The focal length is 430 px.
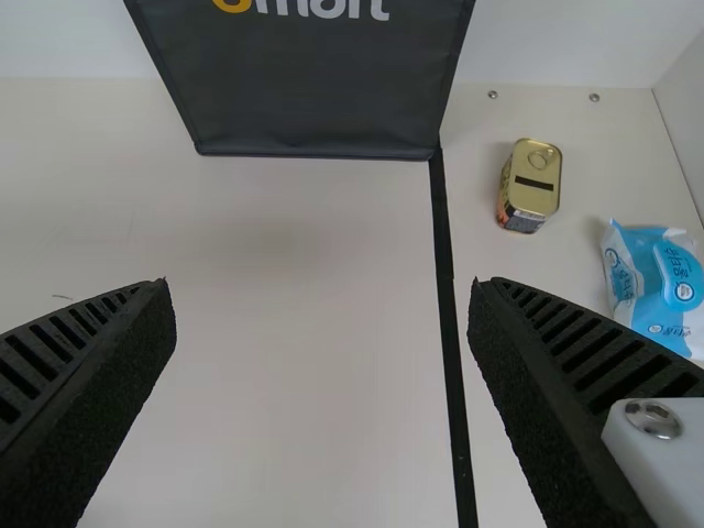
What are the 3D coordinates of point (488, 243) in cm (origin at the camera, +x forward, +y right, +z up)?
(49.2, 15.5, 2.3)

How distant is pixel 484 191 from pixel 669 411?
0.485m

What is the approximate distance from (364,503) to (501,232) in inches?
12.53

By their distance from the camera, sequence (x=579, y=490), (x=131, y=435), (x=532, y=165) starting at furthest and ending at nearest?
(x=532, y=165) → (x=131, y=435) → (x=579, y=490)

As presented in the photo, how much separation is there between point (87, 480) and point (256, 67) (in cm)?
41.7

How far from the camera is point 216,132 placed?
50.6cm

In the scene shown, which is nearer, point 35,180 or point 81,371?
point 81,371

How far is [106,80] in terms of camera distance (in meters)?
0.585

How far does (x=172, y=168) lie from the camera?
1.725 feet

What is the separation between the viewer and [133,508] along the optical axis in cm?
37.6

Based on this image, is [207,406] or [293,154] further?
[293,154]

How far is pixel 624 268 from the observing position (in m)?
0.449

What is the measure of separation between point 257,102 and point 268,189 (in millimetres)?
100

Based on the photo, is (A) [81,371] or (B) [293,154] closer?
(A) [81,371]

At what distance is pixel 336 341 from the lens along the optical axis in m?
0.441

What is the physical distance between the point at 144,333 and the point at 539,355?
0.275 ft

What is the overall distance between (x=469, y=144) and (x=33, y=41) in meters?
0.564

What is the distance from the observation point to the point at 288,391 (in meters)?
0.420

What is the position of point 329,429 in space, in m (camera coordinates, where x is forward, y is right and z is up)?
(0.407, -0.022, -0.157)

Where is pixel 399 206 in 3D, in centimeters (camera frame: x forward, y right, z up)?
(50.9, 5.5, 6.7)

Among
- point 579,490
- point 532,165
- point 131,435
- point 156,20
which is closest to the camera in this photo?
point 579,490

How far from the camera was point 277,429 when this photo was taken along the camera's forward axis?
40.6cm

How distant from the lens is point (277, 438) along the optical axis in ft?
1.321
